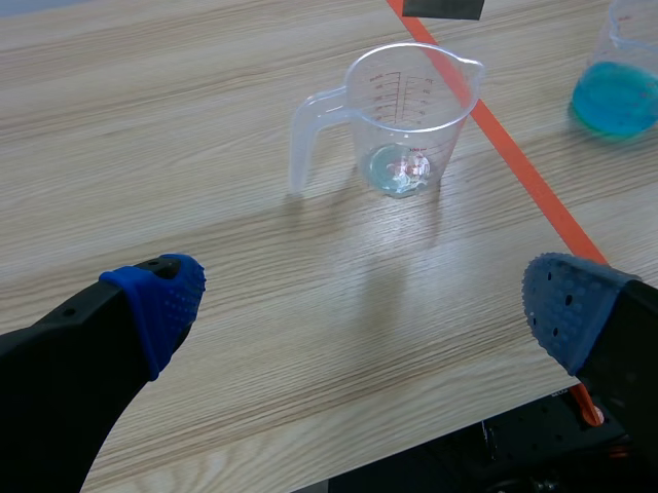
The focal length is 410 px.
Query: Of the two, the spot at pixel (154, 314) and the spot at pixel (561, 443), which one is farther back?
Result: spot at pixel (561, 443)
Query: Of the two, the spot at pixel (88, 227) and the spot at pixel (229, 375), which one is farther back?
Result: spot at pixel (88, 227)
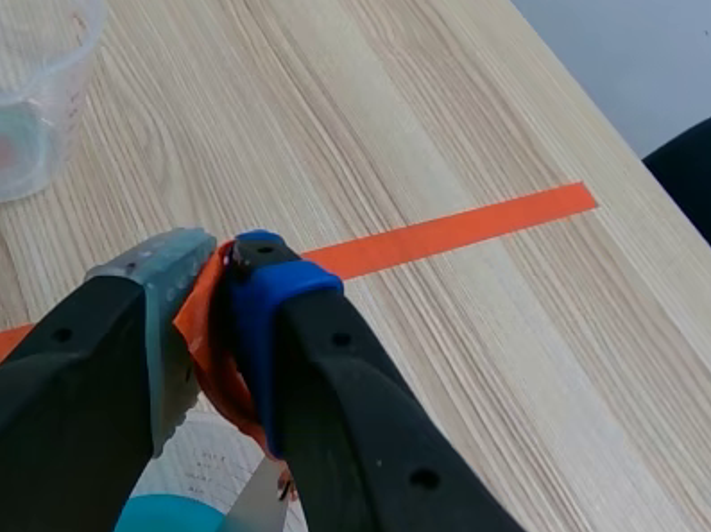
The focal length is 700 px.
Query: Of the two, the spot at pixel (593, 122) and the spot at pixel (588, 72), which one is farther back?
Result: spot at pixel (588, 72)
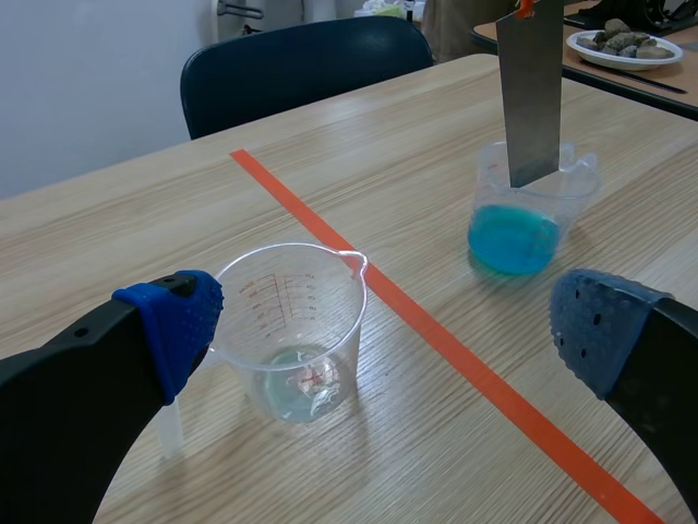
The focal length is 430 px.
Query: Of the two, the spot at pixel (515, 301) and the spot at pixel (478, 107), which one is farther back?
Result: spot at pixel (478, 107)
